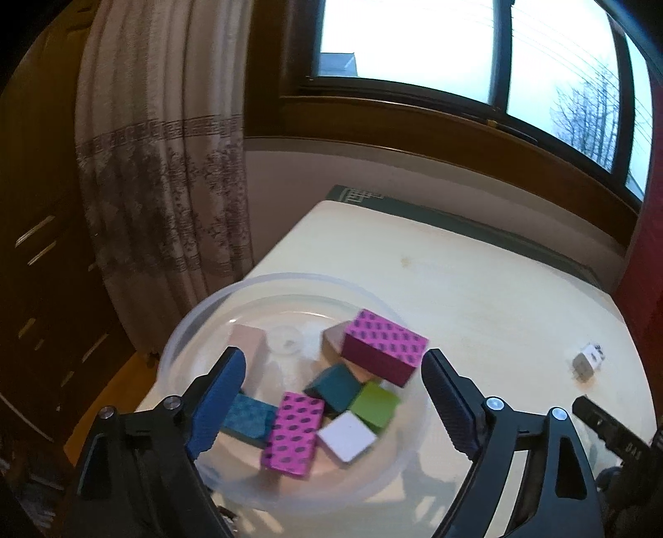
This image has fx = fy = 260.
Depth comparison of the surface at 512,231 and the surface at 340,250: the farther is the surface at 512,231.
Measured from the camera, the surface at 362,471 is one hundred forty-eight millimetres away.
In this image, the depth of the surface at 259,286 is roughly two hundred eighty-two millimetres.
